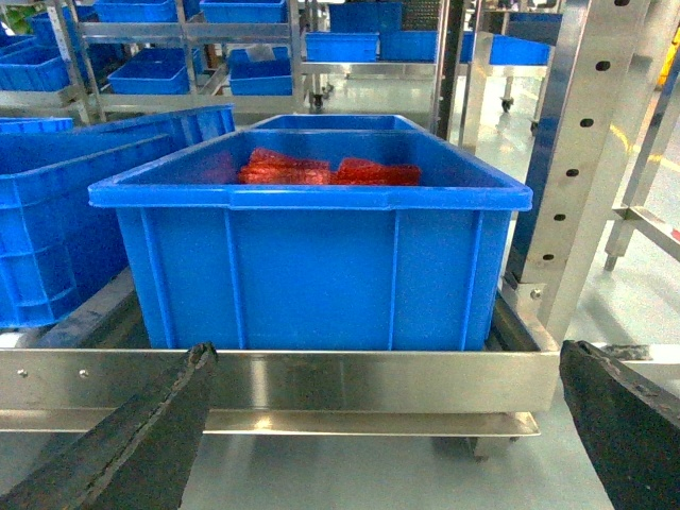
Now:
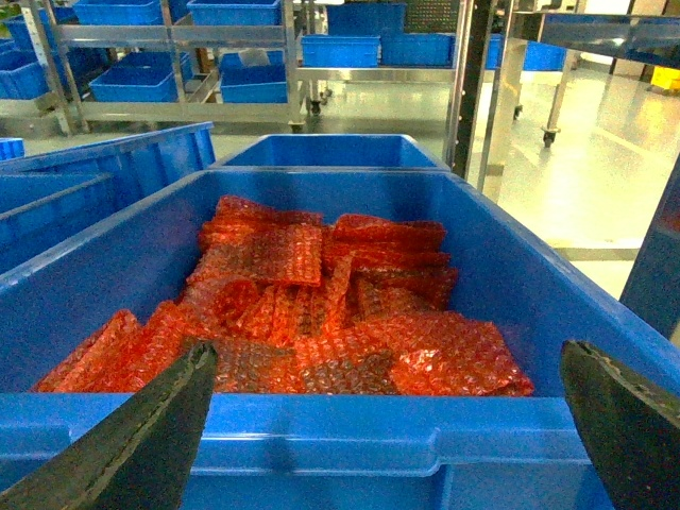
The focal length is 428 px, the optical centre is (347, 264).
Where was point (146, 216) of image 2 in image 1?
[211, 149]
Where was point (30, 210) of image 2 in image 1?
[126, 149]
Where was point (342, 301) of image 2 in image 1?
hidden
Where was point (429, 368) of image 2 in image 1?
hidden
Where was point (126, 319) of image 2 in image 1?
hidden
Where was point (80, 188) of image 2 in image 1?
[152, 139]
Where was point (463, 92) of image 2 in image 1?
[443, 76]
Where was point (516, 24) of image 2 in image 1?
[485, 20]
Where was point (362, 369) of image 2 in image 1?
hidden
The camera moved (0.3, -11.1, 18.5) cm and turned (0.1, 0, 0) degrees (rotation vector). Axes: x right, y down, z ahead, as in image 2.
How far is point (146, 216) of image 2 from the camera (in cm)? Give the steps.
In image 1: (211, 149)
Lens distortion: small
Without the rotation = (211, 149) rotated by (-0.1, 0, 0) degrees = (211, 150)
Parallax in y = 150 - 216 = -66 px
Pixels from centre = 150 - 264 = -114 px
Depth = (focal length * move down - pixels from centre * move ahead) / parallax = (428 * (-11.1) - (-114) * 18.5) / (-66) = (-4750.8 - (-2109)) / (-66) = -2641.8 / (-66) = 40.0 cm
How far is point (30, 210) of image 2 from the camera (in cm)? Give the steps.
In image 1: (126, 149)
Lens distortion: small
Without the rotation = (126, 149) rotated by (-0.1, 0, 0) degrees = (126, 150)
Parallax in x = 126 - 30 = 96 px
Pixels from centre = 126 - 347 = -221 px
Depth = (focal length * move right - pixels from centre * move ahead) / parallax = (428 * 0.3 - (-221) * 18.5) / 96 = (128.4 - (-4088.5)) / 96 = 4216.9 / 96 = 43.9 cm
